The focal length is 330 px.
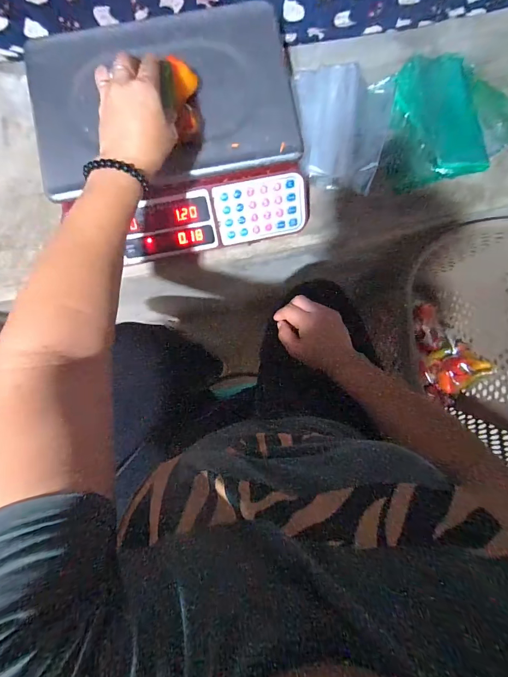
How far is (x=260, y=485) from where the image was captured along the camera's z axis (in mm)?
249

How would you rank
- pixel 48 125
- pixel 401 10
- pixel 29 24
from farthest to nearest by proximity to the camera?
1. pixel 401 10
2. pixel 29 24
3. pixel 48 125

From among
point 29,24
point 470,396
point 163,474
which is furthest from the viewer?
point 470,396

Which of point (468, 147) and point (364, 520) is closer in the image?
point (364, 520)

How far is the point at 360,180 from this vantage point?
1.791ft

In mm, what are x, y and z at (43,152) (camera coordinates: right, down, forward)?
(-283, -251, 444)

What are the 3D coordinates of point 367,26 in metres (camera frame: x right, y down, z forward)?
(0.194, -0.531, 0.562)

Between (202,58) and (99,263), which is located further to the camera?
(202,58)

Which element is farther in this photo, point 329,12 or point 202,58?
point 329,12

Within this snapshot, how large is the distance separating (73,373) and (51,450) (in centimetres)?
5.1

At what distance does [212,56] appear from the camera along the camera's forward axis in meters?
0.467

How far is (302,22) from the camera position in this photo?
1.812 feet

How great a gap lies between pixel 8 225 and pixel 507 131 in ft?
2.731

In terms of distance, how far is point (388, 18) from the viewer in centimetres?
56.3

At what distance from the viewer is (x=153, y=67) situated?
34.4 cm

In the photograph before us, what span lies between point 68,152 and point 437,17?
0.658m

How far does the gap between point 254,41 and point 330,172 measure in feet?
0.676

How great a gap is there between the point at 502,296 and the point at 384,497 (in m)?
0.737

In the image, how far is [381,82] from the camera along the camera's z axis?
54.7 centimetres

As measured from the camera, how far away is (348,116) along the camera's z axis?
547mm

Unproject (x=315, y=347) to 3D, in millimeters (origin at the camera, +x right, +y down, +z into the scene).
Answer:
(82, 12, 436)

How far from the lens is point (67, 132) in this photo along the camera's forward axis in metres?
0.451

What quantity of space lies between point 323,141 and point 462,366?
24.31 inches
